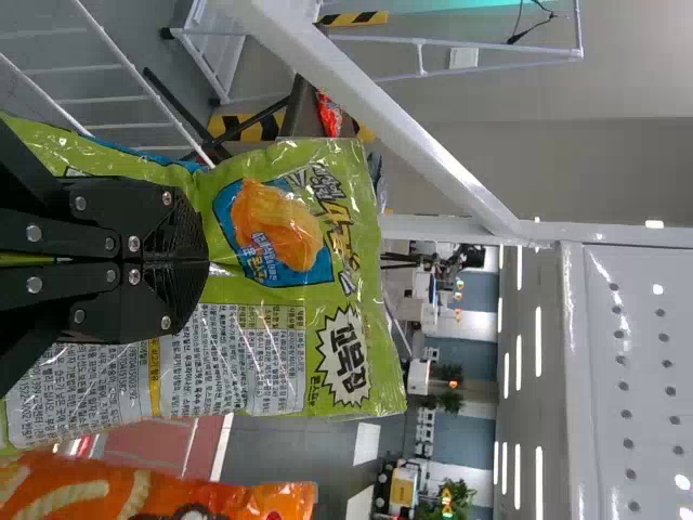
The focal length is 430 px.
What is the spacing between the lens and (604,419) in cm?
25.1

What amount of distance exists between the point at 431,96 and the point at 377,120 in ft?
5.619

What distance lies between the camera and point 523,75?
1.718 m

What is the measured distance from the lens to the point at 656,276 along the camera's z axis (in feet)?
0.911

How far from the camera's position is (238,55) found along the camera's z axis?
212.0 centimetres

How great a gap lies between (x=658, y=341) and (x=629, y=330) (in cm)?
1.7

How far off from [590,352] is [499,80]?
5.681 feet

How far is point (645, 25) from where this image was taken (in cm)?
167.9

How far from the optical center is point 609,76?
163.7 cm

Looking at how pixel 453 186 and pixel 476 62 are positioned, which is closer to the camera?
pixel 453 186

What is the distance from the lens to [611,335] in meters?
0.269

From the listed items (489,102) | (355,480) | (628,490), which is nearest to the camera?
(628,490)

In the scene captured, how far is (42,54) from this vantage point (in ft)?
4.120

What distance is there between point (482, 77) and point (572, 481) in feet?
5.916

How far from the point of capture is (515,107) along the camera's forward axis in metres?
1.689

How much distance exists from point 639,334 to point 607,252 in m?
0.057

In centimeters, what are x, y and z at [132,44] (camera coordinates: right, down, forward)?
(-81.4, -79.3, 157.3)

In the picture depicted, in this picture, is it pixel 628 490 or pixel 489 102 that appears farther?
pixel 489 102

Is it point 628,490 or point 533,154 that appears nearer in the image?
point 628,490

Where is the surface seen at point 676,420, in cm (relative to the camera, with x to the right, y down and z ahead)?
(18.7, 9.4, 24.4)

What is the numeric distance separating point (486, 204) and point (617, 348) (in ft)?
0.399

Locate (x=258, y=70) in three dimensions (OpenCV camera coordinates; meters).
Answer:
(-0.458, -0.921, 2.092)

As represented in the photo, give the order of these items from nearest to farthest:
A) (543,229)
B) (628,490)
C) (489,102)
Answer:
(628,490) < (543,229) < (489,102)
